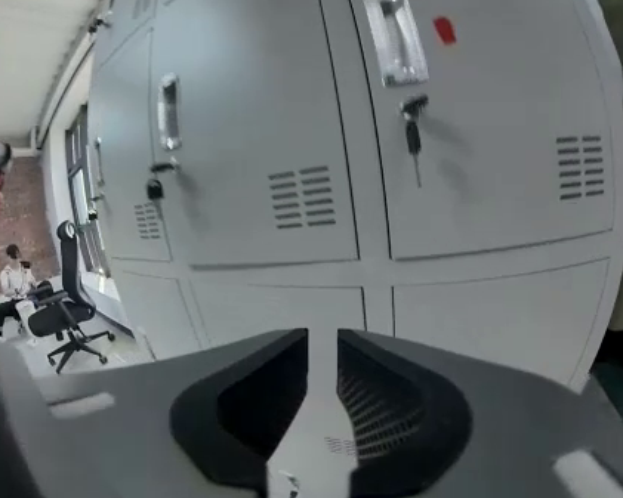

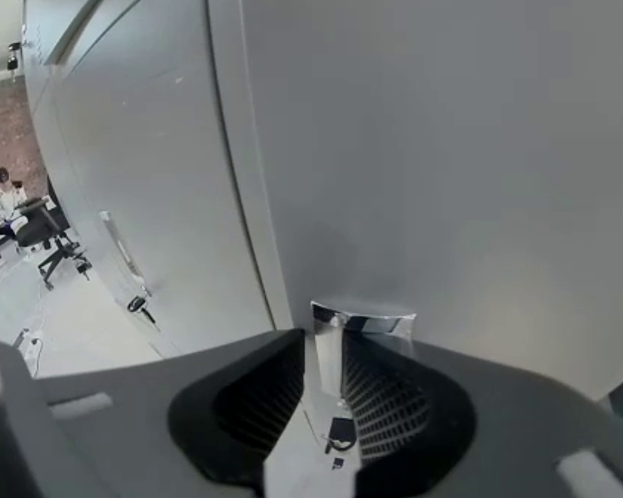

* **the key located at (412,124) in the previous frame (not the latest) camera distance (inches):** 6.2
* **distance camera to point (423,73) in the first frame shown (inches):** 5.9
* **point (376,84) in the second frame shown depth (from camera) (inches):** 2.4
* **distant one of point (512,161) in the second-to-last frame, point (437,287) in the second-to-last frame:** point (437,287) in the second-to-last frame
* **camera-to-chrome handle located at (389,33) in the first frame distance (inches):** 5.7
